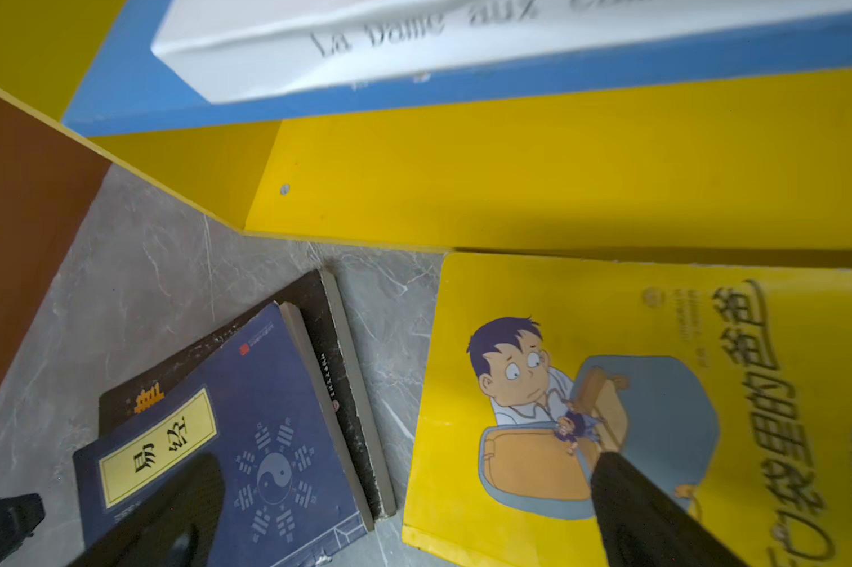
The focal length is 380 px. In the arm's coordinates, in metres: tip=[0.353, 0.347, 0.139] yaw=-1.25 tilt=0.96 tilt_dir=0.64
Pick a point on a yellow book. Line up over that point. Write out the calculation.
Yellow book: at (768, 386)
Where the gripper would land: (491, 455)
Error right in the image ≈ 0.114 m
Error up in the image ≈ 0.023 m
Image right, in the arm's axes = (cos(yaw), sin(yaw)) = (cos(-1.25), sin(-1.25)) = (0.315, -0.949)
Image up, in the arm's axes = (-sin(yaw), cos(yaw)) = (0.949, 0.315)
Move = error right × image right + error up × image up = 0.114 × (0.315, -0.949) + 0.023 × (0.949, 0.315) = (0.058, -0.101) m
New position = tip + move = (0.353, 0.347) + (0.058, -0.101) = (0.411, 0.246) m
Distance to move = √(0.058² + (-0.101)²) = 0.116 m
Lined up to begin with (within 0.02 m)? 0.116 ≥ 0.02, so no
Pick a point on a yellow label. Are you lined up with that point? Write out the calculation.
Yellow label: at (183, 431)
Where the gripper would land: (491, 455)
Error right in the image ≈ -0.198 m
Error up in the image ≈ 0.012 m
Image right, in the arm's axes = (cos(yaw), sin(yaw)) = (cos(-1.25), sin(-1.25)) = (0.315, -0.949)
Image up, in the arm's axes = (-sin(yaw), cos(yaw)) = (0.949, 0.315)
Move = error right × image right + error up × image up = -0.198 × (0.315, -0.949) + 0.012 × (0.949, 0.315) = (-0.051, 0.192) m
New position = tip + move = (0.353, 0.347) + (-0.051, 0.192) = (0.302, 0.539) m
Distance to move = √((-0.051)² + 0.192²) = 0.199 m
Lined up (within 0.02 m)? 0.199 ≥ 0.02, so no
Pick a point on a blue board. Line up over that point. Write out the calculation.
Blue board: at (134, 95)
Where the gripper would land: (491, 455)
Error right in the image ≈ -0.128 m
Error up in the image ≈ 0.147 m
Image right, in the arm's axes = (cos(yaw), sin(yaw)) = (cos(-1.25), sin(-1.25)) = (0.315, -0.949)
Image up, in the arm's axes = (-sin(yaw), cos(yaw)) = (0.949, 0.315)
Move = error right × image right + error up × image up = -0.128 × (0.315, -0.949) + 0.147 × (0.949, 0.315) = (0.099, 0.168) m
New position = tip + move = (0.353, 0.347) + (0.099, 0.168) = (0.452, 0.515) m
Distance to move = √(0.099² + 0.168²) = 0.195 m
Lined up to begin with (within 0.02 m)? 0.195 ≥ 0.02, so no
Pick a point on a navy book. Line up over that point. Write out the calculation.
Navy book: at (250, 410)
Where the gripper would land: (491, 455)
Error right in the image ≈ -0.141 m
Error up in the image ≈ 0.022 m
Image right, in the arm's axes = (cos(yaw), sin(yaw)) = (cos(-1.25), sin(-1.25)) = (0.315, -0.949)
Image up, in the arm's axes = (-sin(yaw), cos(yaw)) = (0.949, 0.315)
Move = error right × image right + error up × image up = -0.141 × (0.315, -0.949) + 0.022 × (0.949, 0.315) = (-0.024, 0.141) m
New position = tip + move = (0.353, 0.347) + (-0.024, 0.141) = (0.329, 0.488) m
Distance to move = √((-0.024)² + 0.141²) = 0.143 m
Lined up to begin with (within 0.02 m)? 0.143 ≥ 0.02, so no
